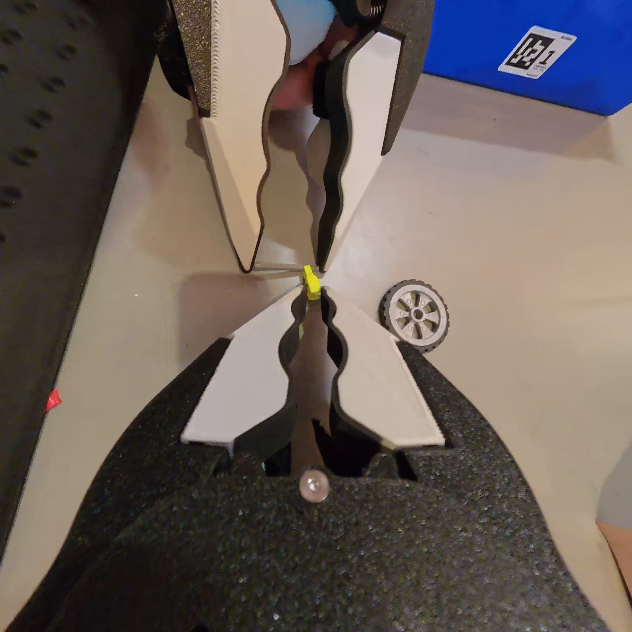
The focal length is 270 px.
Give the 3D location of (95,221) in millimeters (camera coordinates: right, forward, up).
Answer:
(-113, 136, 49)

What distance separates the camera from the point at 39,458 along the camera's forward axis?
0.375ft

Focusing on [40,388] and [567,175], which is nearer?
[40,388]

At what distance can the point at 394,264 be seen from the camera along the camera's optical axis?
0.572 feet

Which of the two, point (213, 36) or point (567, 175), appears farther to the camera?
point (567, 175)

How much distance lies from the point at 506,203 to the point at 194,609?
0.890 feet

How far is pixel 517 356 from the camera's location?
7.00 inches

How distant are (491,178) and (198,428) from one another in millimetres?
261

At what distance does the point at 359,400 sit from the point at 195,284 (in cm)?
11.3

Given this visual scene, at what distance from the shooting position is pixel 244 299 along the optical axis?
0.488 feet

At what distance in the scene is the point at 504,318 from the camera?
7.20 inches

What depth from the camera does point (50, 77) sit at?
5.21 inches

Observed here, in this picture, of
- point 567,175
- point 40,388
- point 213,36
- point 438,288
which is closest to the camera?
point 213,36

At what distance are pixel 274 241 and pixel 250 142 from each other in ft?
0.20

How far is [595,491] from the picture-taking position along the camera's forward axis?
166 millimetres

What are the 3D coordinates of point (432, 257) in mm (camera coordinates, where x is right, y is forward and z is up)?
(80, 182, 40)

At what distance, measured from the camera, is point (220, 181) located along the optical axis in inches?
4.29
